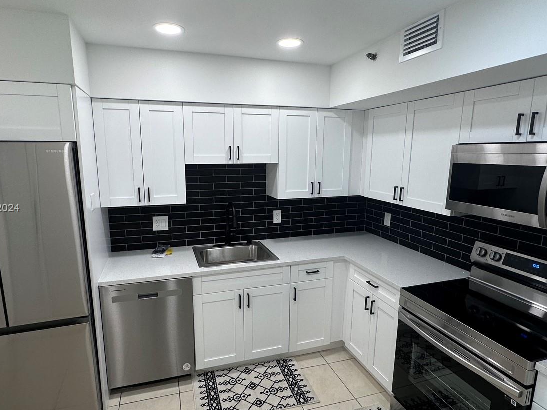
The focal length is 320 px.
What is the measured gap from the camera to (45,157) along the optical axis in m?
1.70

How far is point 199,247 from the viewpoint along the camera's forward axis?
9.31ft

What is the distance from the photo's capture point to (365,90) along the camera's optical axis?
93.3 inches

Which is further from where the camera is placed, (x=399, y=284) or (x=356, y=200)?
(x=356, y=200)

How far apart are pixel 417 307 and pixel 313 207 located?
1.50 metres

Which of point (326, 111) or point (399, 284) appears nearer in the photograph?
point (399, 284)

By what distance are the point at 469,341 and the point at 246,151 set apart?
6.33ft

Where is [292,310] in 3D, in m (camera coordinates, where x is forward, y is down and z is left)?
(2.62, 0.86, -0.15)

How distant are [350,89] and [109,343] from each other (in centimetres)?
254

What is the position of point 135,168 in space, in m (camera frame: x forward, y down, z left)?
(2.35, -0.27, 1.02)

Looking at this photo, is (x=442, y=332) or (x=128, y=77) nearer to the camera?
(x=442, y=332)

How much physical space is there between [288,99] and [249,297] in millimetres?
1627

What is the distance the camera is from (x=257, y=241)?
9.87ft

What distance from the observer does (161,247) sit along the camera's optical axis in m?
2.73

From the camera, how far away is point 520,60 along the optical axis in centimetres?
143

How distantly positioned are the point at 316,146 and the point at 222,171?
2.81ft

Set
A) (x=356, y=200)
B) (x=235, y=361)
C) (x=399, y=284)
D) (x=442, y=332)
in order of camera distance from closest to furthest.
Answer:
(x=442, y=332) → (x=399, y=284) → (x=235, y=361) → (x=356, y=200)

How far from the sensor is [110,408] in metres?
2.16

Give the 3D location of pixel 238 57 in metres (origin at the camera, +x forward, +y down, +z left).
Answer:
(2.50, -1.13, 0.28)

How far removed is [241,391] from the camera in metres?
2.34

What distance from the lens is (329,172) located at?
2945 millimetres

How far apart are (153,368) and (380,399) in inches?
64.6

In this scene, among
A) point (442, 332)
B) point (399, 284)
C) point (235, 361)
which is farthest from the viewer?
point (235, 361)
